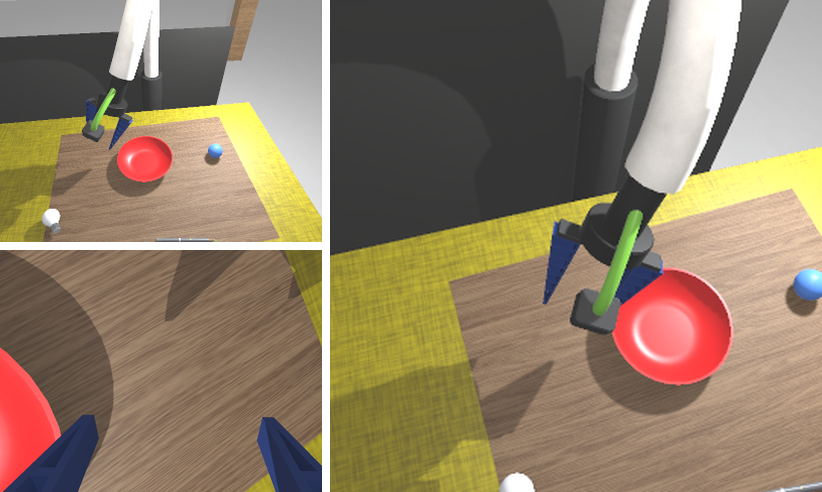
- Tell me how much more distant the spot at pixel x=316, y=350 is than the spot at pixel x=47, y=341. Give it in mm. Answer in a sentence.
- The additional distance from the camera to the spot at pixel x=316, y=350, beyond the spot at pixel x=47, y=341, is 37 millimetres.
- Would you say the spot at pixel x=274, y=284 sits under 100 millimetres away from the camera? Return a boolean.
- false
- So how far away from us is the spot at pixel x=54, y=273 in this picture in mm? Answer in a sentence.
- From the lens, the spot at pixel x=54, y=273 is about 136 millimetres away.
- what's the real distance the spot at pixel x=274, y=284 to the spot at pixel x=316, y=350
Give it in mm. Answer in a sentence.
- The straight-line distance between the spot at pixel x=274, y=284 and the spot at pixel x=316, y=350 is 65 millimetres.
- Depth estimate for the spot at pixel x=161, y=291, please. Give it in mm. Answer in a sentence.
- Looking through the camera, the spot at pixel x=161, y=291 is about 149 millimetres away.
